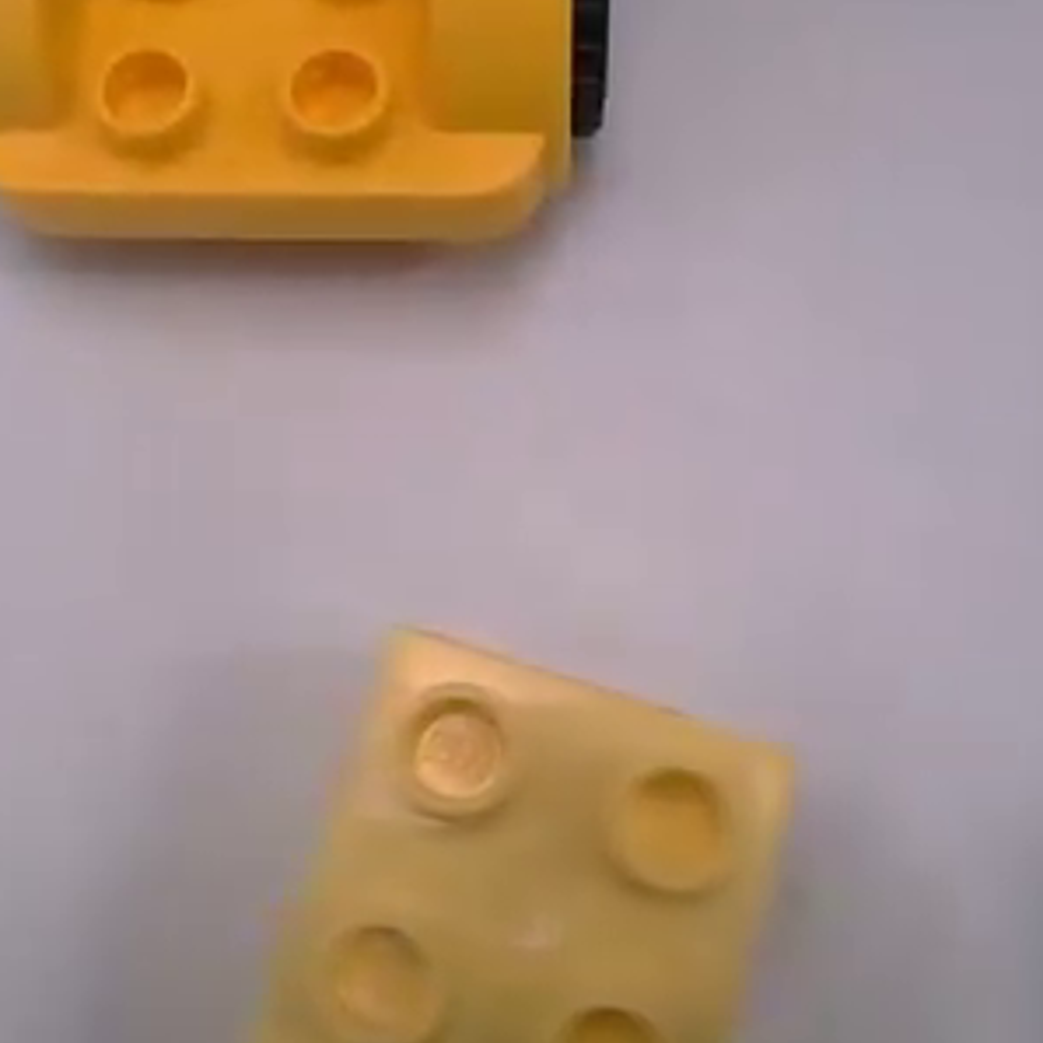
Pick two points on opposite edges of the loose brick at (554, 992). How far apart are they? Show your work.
Real size ~ 3.2 cm
Opposite edges: (287, 916), (728, 1042)
Size in the image = sqrt((728 - 287)**2 + (1042 - 916)**2) = 459 px
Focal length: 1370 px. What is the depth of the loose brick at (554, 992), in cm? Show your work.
Distance = focal length * real size / size in the image = 1370 * 3.2 / 459 = 9.6 cm
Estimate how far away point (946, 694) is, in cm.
11.9
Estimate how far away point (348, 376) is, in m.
0.131
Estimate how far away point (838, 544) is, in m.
0.124
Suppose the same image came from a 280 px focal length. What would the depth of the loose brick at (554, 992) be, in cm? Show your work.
Distance = focal length * real size / size in the image = 280 * 3.2 / 459 = 2.0 cm
